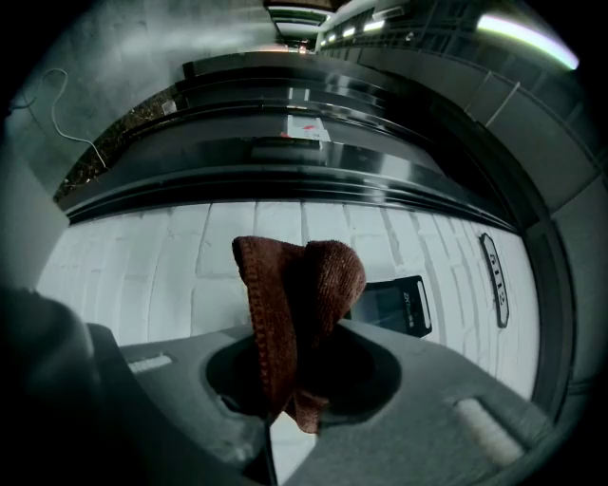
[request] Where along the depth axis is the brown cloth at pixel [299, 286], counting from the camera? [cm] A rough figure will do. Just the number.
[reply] 9
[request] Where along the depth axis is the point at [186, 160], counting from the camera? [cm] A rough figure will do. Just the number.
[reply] 15
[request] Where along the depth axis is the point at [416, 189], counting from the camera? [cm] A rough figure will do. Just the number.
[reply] 20
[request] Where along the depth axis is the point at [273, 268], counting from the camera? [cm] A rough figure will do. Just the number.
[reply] 8
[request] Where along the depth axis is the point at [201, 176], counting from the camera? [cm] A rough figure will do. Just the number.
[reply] 15
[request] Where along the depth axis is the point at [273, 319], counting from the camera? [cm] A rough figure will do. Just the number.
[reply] 7
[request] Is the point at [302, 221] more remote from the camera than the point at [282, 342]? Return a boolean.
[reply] true
